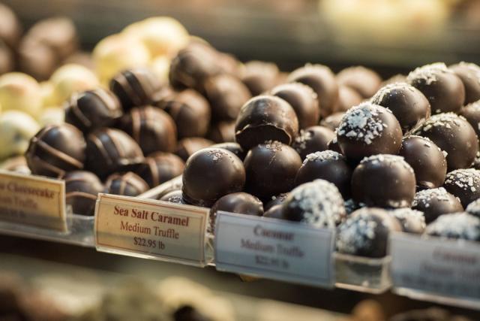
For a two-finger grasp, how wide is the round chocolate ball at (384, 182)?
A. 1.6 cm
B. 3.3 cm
B

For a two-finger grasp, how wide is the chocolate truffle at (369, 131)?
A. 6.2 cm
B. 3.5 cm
B

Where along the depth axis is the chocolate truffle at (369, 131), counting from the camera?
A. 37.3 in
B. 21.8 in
B

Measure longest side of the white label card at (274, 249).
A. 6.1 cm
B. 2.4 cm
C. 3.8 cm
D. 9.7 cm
A

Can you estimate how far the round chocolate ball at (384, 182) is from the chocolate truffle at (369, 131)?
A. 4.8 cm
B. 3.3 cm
B

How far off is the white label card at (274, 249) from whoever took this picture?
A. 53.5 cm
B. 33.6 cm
A

